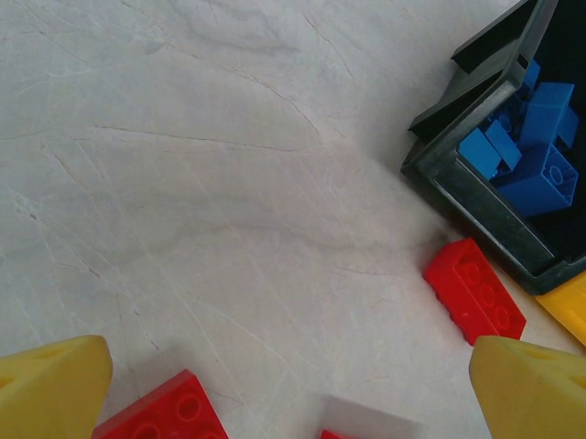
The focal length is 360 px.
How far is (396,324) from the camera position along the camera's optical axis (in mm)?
205

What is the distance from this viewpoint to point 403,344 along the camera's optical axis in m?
0.204

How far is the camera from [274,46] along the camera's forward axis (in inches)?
8.43

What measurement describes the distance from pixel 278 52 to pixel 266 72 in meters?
0.018

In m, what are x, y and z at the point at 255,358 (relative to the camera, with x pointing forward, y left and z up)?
(0.167, 0.015, -0.064)

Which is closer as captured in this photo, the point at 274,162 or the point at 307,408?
the point at 307,408

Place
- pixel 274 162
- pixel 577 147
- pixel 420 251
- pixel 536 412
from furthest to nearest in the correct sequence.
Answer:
1. pixel 577 147
2. pixel 420 251
3. pixel 274 162
4. pixel 536 412

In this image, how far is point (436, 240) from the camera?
0.765 ft

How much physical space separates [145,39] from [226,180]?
0.083 metres

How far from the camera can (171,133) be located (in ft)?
0.573

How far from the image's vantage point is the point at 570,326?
226mm

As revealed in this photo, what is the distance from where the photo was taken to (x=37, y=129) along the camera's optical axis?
5.92 inches

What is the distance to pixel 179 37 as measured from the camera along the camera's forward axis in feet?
0.619

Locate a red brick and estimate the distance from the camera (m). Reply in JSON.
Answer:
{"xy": [473, 289], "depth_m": 0.207}

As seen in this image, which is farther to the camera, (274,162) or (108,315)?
(274,162)

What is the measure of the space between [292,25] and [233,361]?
7.83 inches

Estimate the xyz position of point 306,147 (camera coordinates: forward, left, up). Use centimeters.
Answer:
(20.7, -1.1, 4.2)

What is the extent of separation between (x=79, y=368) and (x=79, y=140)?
0.111m
